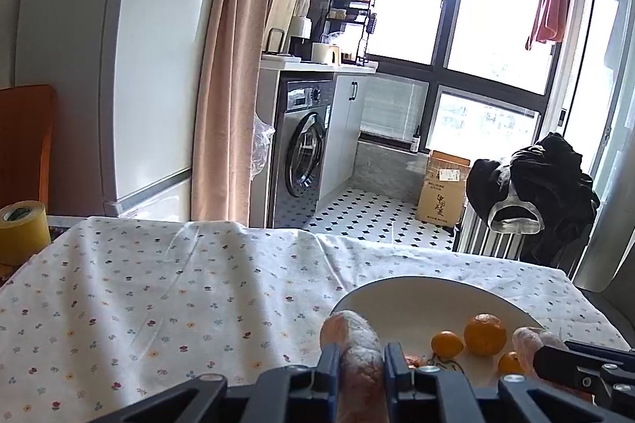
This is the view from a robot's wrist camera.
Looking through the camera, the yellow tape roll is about 321mm away.
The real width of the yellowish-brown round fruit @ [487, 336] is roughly 37mm.
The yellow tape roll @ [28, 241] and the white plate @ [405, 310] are 425mm apart.
